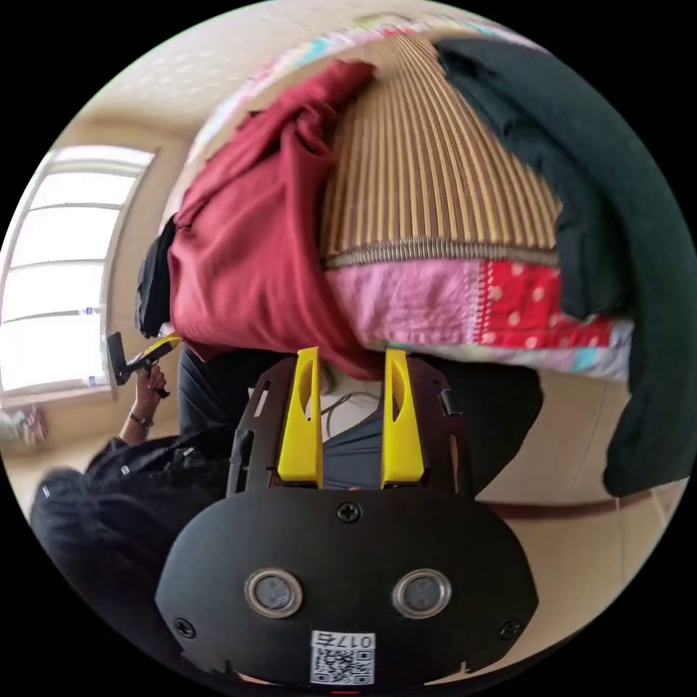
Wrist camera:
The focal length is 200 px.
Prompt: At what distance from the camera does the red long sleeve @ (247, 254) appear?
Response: 21.1 centimetres

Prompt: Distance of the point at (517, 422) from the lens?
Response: 17.1 centimetres

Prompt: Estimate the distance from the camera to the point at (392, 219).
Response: 12.9 centimetres

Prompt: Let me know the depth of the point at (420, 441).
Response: 6.8 centimetres

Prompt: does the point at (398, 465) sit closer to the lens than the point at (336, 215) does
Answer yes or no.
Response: yes

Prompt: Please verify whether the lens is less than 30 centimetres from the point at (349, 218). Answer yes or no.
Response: yes

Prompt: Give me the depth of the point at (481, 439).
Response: 17.4 centimetres

